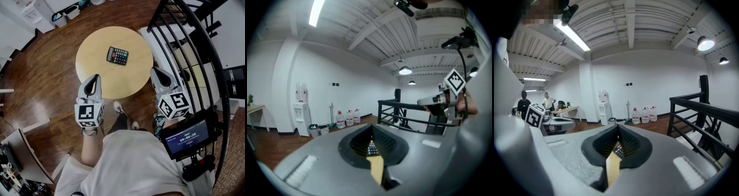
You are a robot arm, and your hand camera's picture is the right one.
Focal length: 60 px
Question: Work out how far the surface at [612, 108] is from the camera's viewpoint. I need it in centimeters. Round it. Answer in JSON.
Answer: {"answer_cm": 208}

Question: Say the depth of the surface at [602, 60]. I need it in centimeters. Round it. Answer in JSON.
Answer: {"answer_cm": 196}

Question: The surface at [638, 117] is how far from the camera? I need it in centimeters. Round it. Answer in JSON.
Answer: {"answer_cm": 179}

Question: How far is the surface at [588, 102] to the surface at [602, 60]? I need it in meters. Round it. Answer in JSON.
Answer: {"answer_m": 1.66}

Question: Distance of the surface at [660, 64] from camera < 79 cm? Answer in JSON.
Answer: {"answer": false}

